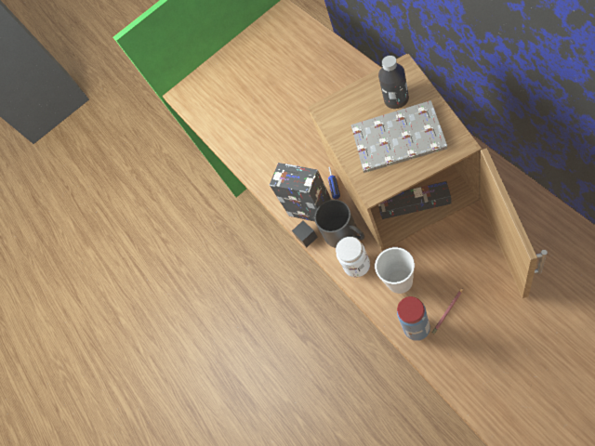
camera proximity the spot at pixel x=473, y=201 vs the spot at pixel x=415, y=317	The spot at pixel x=415, y=317.
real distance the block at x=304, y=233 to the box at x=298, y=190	14 cm.
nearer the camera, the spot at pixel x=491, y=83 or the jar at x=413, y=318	The jar at x=413, y=318.
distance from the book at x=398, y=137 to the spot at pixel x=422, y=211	25 cm.
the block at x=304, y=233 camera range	148 cm.
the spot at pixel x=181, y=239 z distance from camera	247 cm.
